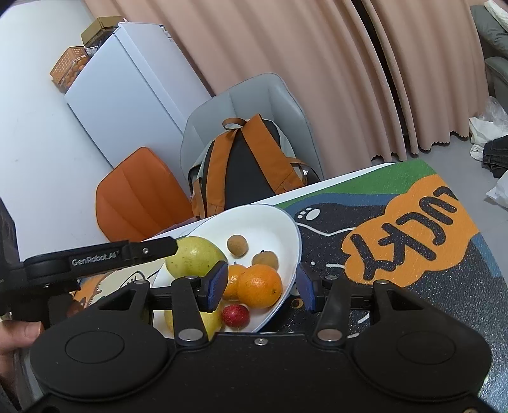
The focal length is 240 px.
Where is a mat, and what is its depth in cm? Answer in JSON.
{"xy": [412, 229], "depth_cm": 20.4}
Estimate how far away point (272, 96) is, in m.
0.61
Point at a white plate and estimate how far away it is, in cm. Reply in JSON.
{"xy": [272, 222], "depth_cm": 27.6}
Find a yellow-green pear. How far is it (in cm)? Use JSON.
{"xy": [193, 255], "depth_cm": 25.4}
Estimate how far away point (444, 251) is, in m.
0.17
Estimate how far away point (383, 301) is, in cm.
7.2
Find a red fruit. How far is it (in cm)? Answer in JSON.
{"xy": [236, 315], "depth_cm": 20.1}
